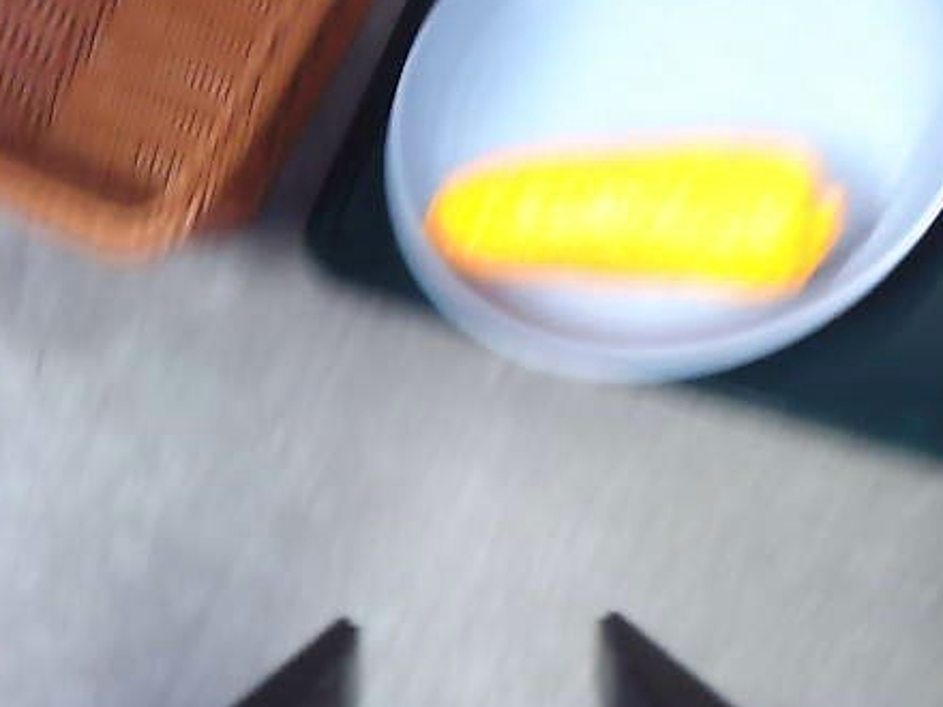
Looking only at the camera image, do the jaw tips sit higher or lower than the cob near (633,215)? lower
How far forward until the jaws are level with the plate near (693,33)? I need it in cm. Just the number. 27.7
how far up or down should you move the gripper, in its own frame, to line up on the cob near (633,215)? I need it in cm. up by 2.2
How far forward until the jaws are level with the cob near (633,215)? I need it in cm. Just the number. 19.3
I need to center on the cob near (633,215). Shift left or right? right
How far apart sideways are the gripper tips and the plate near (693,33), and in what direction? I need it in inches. right by 3.1
